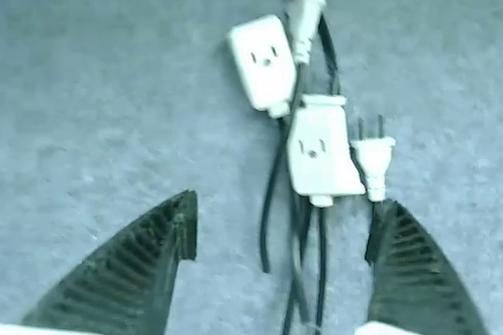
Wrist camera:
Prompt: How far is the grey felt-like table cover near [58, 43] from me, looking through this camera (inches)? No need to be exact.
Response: 10in

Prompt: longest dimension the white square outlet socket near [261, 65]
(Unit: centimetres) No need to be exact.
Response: 6cm

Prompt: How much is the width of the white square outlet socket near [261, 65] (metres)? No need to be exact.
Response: 0.03m

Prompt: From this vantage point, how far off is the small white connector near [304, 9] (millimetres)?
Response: 239mm

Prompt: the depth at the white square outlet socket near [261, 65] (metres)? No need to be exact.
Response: 0.24m

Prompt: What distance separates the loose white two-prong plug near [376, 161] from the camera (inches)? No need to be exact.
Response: 10in

